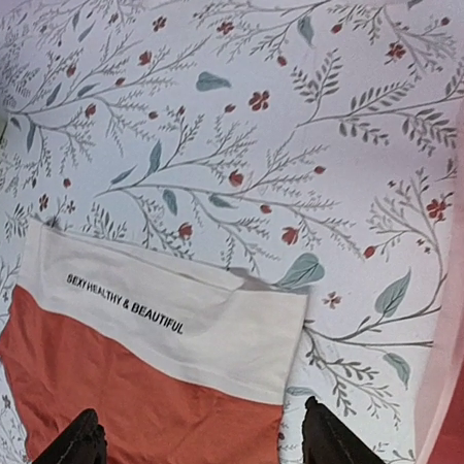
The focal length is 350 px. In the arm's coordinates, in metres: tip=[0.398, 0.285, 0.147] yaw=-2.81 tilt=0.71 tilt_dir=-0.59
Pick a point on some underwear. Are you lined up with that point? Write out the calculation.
Underwear: at (174, 345)
Spot straight below the gripper: (300, 345)
Error right in the image ~ -0.092 m
Error up in the image ~ -0.004 m
Image right, in the arm's axes = (cos(yaw), sin(yaw)) = (cos(-2.81), sin(-2.81)) = (-0.946, -0.326)
Image up, in the arm's axes = (-sin(yaw), cos(yaw)) = (0.326, -0.946)
Move = error right * image right + error up * image up = -0.092 * (-0.946, -0.326) + (-0.004) * (0.326, -0.946) = (0.086, 0.034) m
Goal = tip + move = (0.398, 0.285) + (0.086, 0.034) = (0.484, 0.319) m
Distance to move = sqrt(0.086**2 + 0.034**2) = 0.092 m
Lined up (within 0.02 m)? 0.092 >= 0.02, so no
